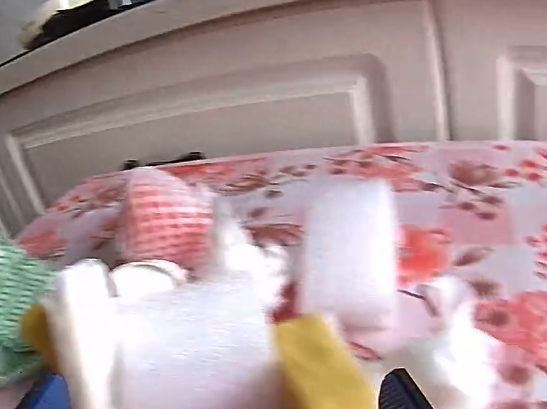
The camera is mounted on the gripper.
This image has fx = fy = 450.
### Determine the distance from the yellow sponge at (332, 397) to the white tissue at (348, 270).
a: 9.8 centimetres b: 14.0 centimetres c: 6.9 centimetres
a: 9.8 centimetres

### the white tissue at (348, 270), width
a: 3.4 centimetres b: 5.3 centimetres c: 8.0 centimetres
b: 5.3 centimetres

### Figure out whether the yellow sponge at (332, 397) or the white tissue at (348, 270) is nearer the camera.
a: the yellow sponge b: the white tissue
a: the yellow sponge

